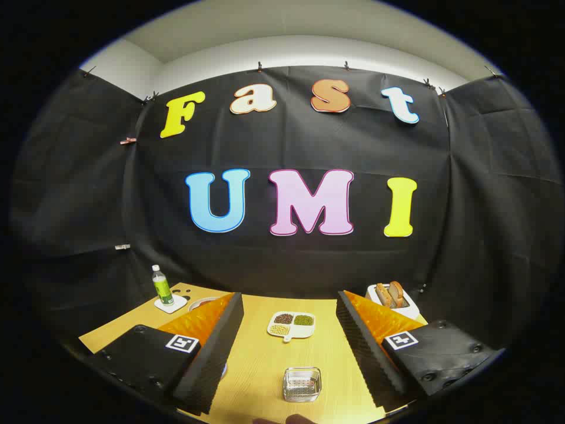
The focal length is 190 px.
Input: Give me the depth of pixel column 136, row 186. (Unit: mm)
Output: 923 millimetres
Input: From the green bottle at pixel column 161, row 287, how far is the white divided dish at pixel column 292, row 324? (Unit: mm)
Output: 544 millimetres
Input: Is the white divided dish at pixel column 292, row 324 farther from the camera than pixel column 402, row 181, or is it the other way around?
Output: pixel column 402, row 181
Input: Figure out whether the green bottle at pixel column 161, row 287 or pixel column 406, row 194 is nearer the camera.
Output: the green bottle at pixel column 161, row 287
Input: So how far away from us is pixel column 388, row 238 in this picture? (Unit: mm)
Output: 773 millimetres
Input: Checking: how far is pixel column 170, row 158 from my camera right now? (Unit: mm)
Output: 895 millimetres
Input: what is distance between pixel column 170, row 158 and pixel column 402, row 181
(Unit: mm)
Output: 1185 millimetres
